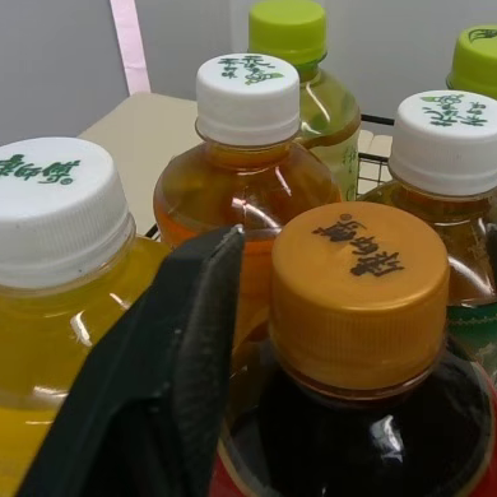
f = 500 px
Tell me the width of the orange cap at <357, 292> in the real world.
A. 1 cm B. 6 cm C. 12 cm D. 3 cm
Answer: D.
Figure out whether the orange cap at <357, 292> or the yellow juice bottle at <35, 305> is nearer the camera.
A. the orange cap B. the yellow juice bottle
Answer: A.
